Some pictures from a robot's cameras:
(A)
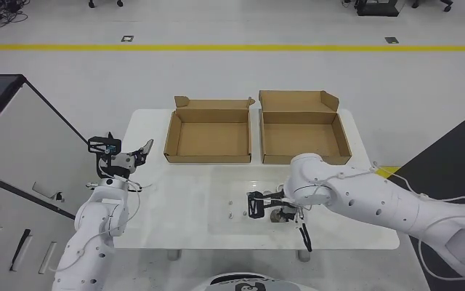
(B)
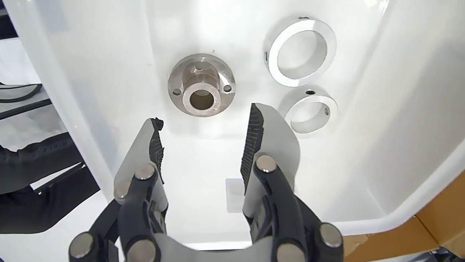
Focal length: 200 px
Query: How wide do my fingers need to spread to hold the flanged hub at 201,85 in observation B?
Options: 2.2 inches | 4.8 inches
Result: 2.2 inches
